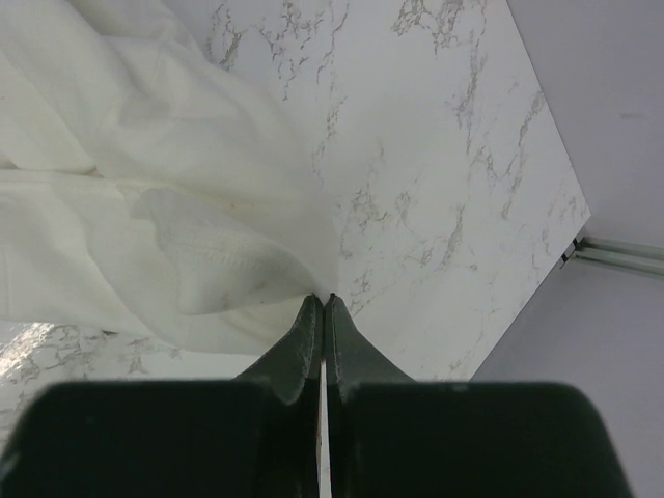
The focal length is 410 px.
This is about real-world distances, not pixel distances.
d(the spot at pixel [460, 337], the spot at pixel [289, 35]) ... 36.1 cm
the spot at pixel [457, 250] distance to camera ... 44.2 cm
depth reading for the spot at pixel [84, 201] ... 23.7 cm
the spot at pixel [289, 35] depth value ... 31.2 cm
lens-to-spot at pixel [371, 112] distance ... 35.9 cm
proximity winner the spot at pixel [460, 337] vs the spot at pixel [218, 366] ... the spot at pixel [218, 366]
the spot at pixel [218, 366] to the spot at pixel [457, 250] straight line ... 27.2 cm
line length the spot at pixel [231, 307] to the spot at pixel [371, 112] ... 24.9 cm
